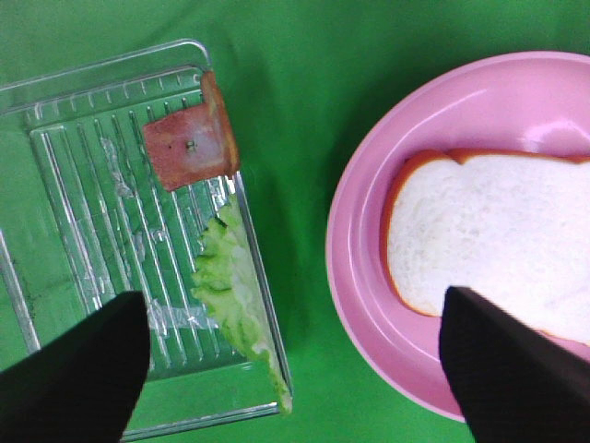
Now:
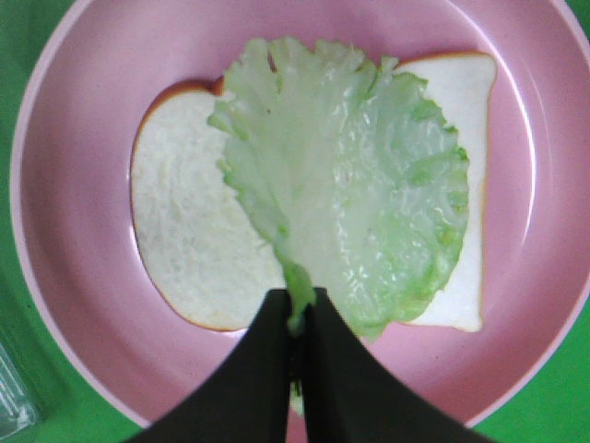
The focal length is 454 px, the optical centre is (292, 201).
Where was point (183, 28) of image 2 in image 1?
[440, 118]
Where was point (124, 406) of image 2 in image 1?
[361, 350]
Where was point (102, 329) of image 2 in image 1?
[350, 299]
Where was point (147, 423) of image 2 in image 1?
[372, 364]
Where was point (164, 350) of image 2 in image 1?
[379, 321]
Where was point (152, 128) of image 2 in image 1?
[413, 178]
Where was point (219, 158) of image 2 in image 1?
[451, 203]
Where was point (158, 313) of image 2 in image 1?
[378, 296]
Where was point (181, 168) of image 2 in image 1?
[425, 205]
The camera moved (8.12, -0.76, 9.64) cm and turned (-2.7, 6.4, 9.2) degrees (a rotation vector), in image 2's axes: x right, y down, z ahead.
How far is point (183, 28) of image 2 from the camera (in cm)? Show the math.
In image 1: (440, 118)
Lens distortion: small
Without the rotation = (440, 118) rotated by (2.7, -6.4, -9.2) degrees = (371, 80)
Shift in x = 371 - 183 = 188 px
Pixels from centre = 371 - 292 = 79 px
Depth = (focal length × move right - pixels from centre × move ahead) / shift = (454 × 8.12 - 79 × 9.64) / 188 = (3686.48 - 761.56) / 188 = 2924.92 / 188 = 15.6 cm
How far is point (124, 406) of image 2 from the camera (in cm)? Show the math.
In image 1: (361, 350)
Lens distortion: small
Without the rotation = (361, 350) rotated by (2.7, -6.4, -9.2) degrees = (330, 316)
Shift in x = 330 - 124 = 206 px
Pixels from centre = 330 - 292 = 38 px
Depth = (focal length × move right - pixels from centre × move ahead) / shift = (454 × 8.12 - 38 × 9.64) / 206 = (3686.48 - 366.32) / 206 = 3320.16 / 206 = 16.1 cm
